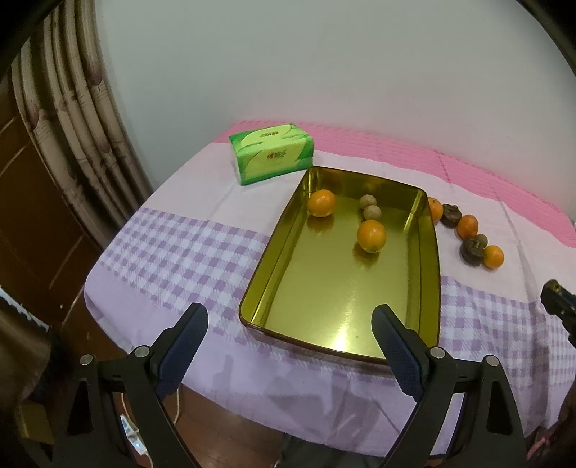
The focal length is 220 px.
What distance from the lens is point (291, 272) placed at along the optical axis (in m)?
0.250

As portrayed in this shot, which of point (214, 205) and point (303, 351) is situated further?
point (214, 205)

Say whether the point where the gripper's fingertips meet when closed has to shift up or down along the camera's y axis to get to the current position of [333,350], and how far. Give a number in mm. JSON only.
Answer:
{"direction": "down", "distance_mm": 45}

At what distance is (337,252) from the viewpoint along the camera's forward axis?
26.5 cm

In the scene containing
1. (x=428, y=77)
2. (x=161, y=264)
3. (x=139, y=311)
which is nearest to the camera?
(x=139, y=311)

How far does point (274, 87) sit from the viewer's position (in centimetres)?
47.3

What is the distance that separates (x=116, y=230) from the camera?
0.871 meters

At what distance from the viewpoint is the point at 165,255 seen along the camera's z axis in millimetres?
276

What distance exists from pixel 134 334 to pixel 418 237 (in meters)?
0.389

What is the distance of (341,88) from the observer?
1.385ft

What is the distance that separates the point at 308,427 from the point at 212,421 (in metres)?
0.618

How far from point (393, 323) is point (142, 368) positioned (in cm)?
10.2

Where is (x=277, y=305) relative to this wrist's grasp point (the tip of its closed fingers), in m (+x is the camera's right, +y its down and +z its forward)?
(-0.012, 0.030, 0.095)

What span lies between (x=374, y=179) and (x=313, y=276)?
0.159m

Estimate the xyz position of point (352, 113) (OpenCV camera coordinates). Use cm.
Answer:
(15.7, -32.3, 46.4)

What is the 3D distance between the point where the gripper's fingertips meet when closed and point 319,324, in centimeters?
9.7

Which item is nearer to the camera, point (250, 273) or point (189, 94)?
point (250, 273)

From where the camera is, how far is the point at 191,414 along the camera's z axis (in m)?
0.528

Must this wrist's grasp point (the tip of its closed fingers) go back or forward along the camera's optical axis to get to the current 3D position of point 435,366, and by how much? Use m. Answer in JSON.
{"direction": "back", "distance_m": 0.072}

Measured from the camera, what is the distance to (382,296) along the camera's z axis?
0.733 feet

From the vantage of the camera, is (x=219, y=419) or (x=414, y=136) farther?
(x=219, y=419)

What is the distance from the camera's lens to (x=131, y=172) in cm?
84.2

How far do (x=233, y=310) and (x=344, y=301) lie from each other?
0.119 metres

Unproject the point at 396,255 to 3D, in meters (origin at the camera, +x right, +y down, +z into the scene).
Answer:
(0.136, 0.014, 0.256)

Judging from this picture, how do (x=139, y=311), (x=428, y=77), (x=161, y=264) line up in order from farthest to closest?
(x=428, y=77) → (x=161, y=264) → (x=139, y=311)

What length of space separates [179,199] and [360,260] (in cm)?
31.1

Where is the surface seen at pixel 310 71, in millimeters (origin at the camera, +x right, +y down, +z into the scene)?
(52, -412, 413)
